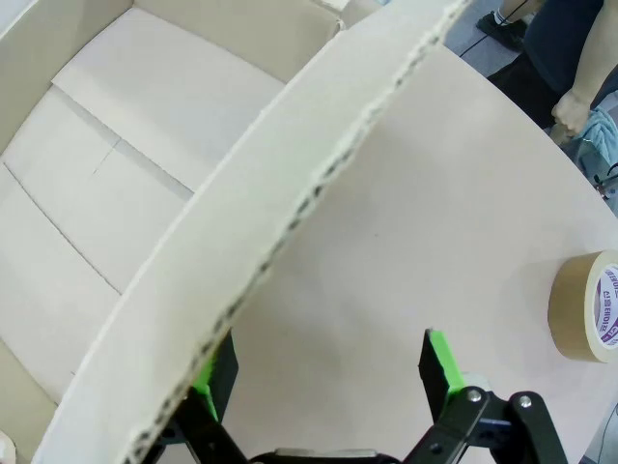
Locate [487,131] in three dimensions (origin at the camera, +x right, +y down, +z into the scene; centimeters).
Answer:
(17.3, -10.7, 29.5)

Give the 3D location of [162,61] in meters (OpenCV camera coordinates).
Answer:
(-0.138, -0.168, 0.271)

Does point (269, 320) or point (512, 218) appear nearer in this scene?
point (269, 320)

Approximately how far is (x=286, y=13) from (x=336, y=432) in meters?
0.31

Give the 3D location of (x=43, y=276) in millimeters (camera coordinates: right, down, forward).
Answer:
(-226, 30, 230)

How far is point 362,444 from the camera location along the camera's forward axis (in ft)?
0.78

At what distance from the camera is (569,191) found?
29.8 cm

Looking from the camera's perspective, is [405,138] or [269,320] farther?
[405,138]

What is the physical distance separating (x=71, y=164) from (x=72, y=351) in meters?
0.16

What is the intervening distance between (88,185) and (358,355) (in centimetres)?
26.1

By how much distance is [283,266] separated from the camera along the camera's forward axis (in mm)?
255

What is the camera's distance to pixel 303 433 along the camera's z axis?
235mm

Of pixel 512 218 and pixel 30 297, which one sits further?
pixel 512 218

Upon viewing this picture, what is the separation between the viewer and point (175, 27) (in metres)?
0.28

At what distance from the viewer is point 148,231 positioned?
0.25 meters

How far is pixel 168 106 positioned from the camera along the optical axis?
0.866 ft

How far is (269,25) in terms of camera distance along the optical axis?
220mm

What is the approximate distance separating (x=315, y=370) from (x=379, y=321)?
0.06 m

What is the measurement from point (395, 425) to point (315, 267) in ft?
0.47

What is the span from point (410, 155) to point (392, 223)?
6.5 centimetres

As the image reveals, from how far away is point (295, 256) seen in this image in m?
0.26
